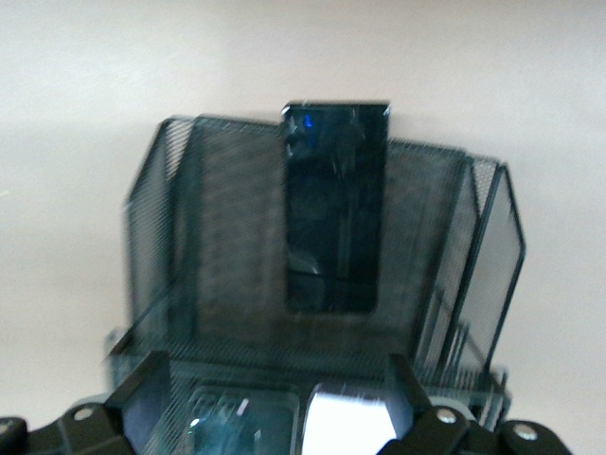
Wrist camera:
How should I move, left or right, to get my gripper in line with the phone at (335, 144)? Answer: right
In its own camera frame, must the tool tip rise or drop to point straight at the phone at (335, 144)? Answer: up
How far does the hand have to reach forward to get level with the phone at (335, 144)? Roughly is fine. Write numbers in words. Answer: eleven centimetres
